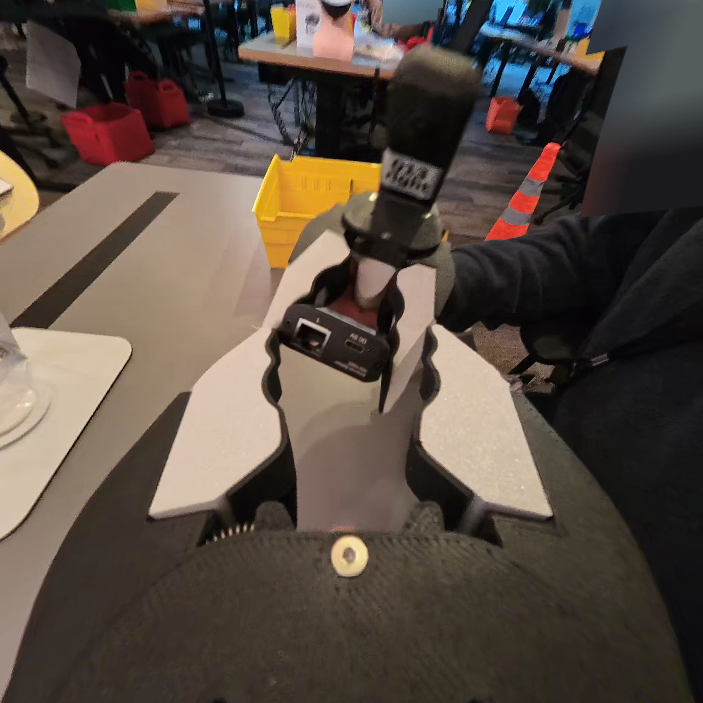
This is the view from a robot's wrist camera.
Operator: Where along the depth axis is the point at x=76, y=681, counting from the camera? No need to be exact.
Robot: 4 cm
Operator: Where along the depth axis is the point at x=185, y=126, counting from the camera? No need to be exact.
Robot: 279 cm
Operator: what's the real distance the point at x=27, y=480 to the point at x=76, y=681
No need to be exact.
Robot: 36 cm
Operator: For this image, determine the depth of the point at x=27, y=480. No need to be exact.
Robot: 27 cm
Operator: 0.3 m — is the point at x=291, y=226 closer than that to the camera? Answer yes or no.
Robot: no
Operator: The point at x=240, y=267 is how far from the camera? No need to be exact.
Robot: 49 cm
